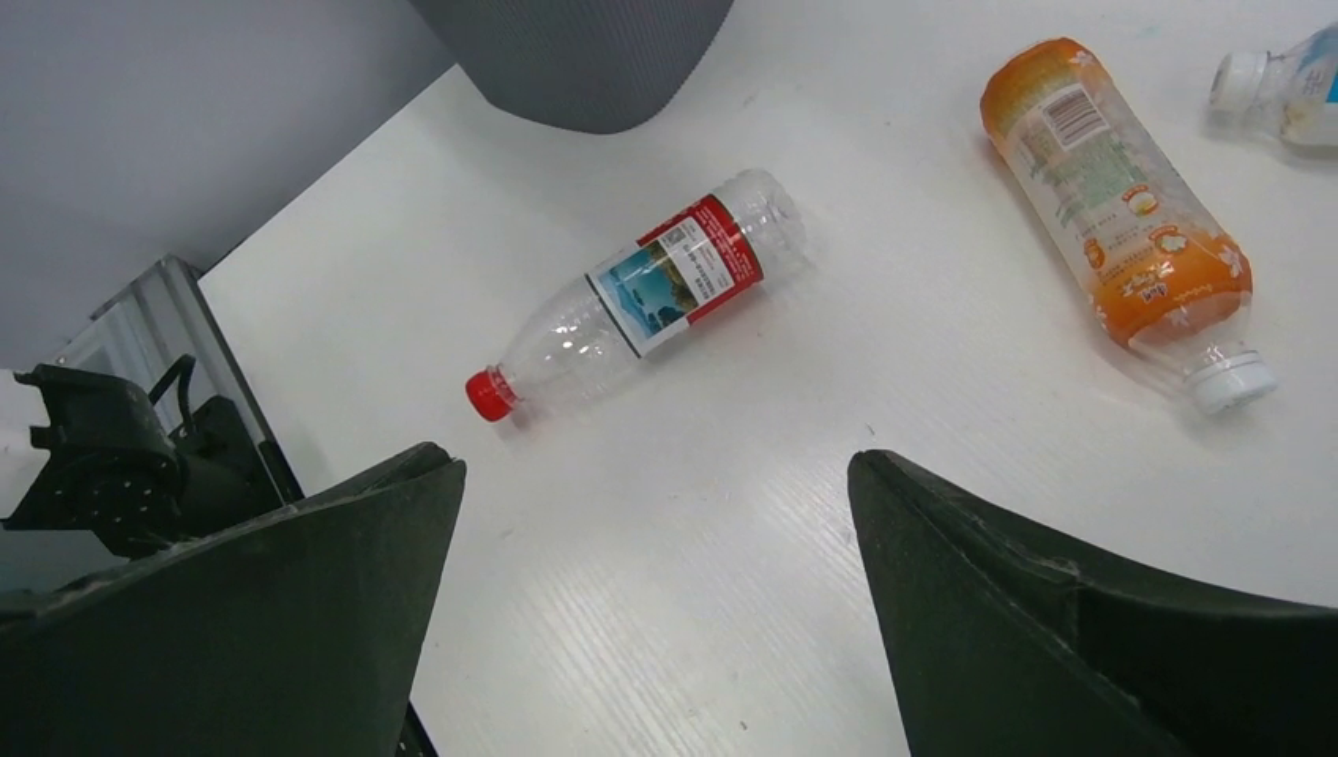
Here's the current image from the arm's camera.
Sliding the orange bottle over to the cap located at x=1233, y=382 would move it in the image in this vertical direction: down.
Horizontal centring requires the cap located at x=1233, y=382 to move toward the left.
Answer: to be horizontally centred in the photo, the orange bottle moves left.
